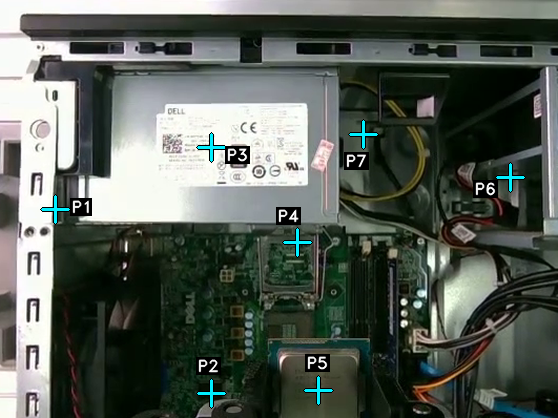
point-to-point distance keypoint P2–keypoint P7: 258 mm.
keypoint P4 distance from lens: 352 mm.
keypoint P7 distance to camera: 365 mm.
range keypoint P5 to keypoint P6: 283 mm.
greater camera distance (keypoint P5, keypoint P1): Keypoint P1.
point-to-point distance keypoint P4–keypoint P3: 157 mm.
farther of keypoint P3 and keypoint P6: Keypoint P6.
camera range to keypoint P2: 349 mm.
